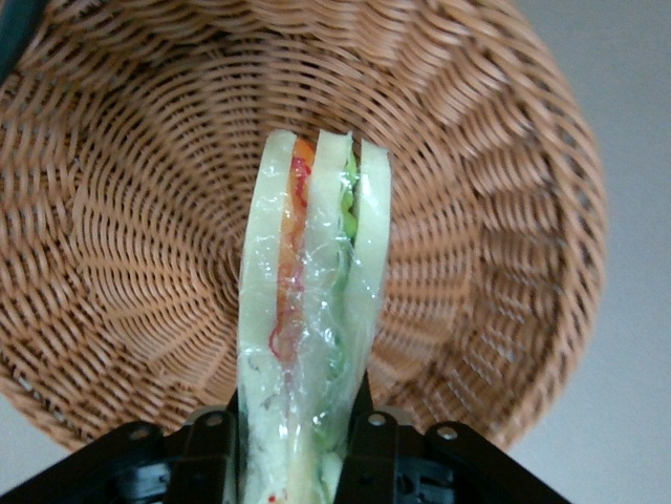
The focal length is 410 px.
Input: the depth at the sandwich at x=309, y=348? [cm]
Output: 12.5 centimeters
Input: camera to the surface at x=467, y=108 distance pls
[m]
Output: 0.167 meters
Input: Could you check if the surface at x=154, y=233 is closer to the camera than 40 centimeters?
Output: yes
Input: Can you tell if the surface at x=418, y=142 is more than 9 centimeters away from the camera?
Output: yes
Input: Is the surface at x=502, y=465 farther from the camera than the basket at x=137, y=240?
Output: no
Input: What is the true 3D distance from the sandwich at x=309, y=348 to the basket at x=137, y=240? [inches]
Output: 5.4 inches
